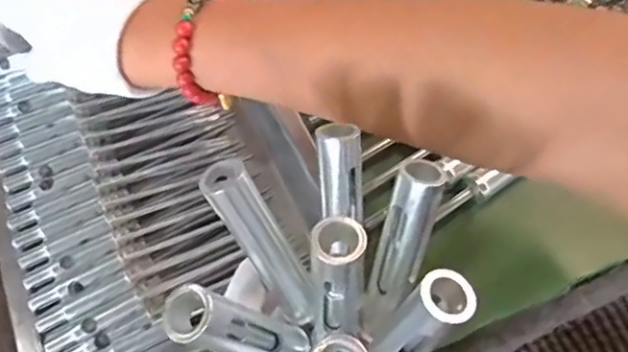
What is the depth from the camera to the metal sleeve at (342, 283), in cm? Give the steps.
Edge pixels: (339, 217), (336, 332)
Real span across the view ~ 4.4 cm
Apparent span = sqrt((339 - 336)**2 + (332 - 217)**2) = 115 px
Focal length ~ 580 px
Distance = focal length * real span / apparent span = 580 * 4.4 / 115 = 22.2 cm
